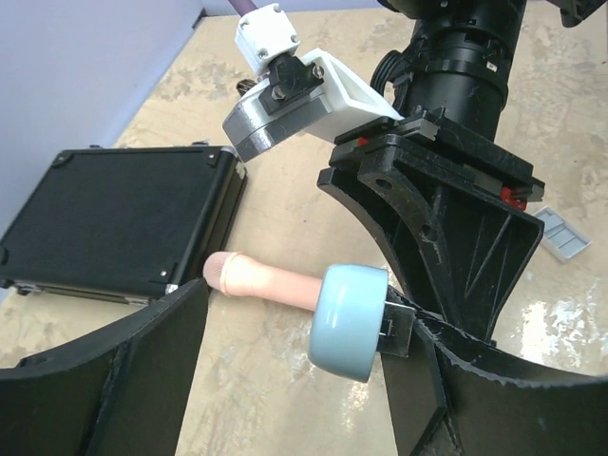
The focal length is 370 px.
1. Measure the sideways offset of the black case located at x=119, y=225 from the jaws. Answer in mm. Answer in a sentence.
Compared with the fingertips, the black case sits off to the side by 216 mm to the left.
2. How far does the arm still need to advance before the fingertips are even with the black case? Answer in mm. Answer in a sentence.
Depth-wise, along the approach, the black case lies in front of the fingers by 216 mm.
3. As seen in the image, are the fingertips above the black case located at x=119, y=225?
No.
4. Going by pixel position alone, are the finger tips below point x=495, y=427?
No.
